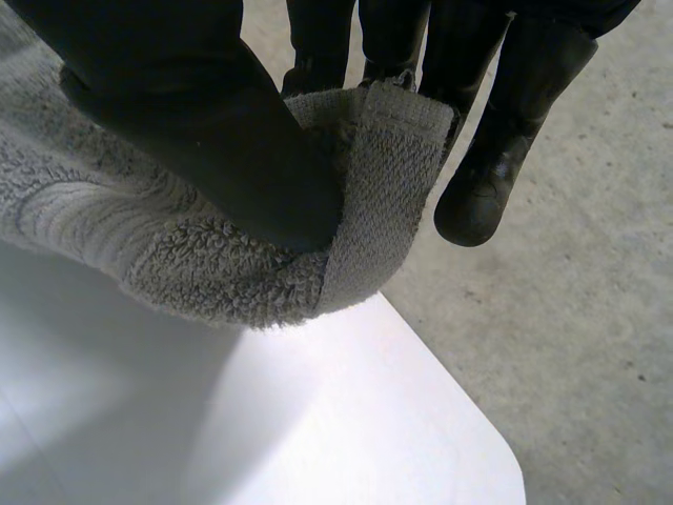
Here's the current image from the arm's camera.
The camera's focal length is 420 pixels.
How much distance separates the camera from pixel (x=606, y=431)? Approx. 0.590 m
What is the distance between the camera and pixel (x=68, y=379)? Approx. 0.212 m
Has pixel (x=31, y=303) got more than 0.4 m of space between it and the camera? No
Checking: how far is pixel (x=559, y=451) from pixel (x=606, y=431)? Approx. 0.071 m
